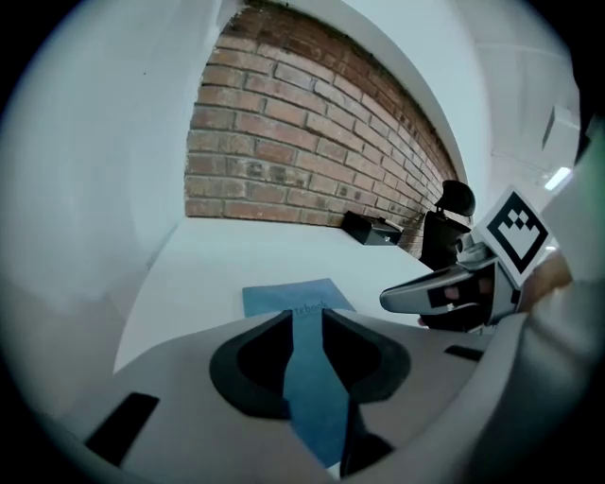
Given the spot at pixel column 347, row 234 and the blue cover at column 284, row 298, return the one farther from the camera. the spot at pixel column 347, row 234
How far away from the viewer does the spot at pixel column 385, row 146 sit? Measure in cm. around 49.0 cm
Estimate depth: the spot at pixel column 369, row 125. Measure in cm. around 41.7 cm
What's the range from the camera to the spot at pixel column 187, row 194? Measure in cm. around 31.1 cm
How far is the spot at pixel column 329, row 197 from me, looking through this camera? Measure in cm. around 50.2 cm
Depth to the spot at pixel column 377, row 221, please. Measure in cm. around 59.0 cm
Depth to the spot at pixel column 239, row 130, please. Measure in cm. around 29.4 cm
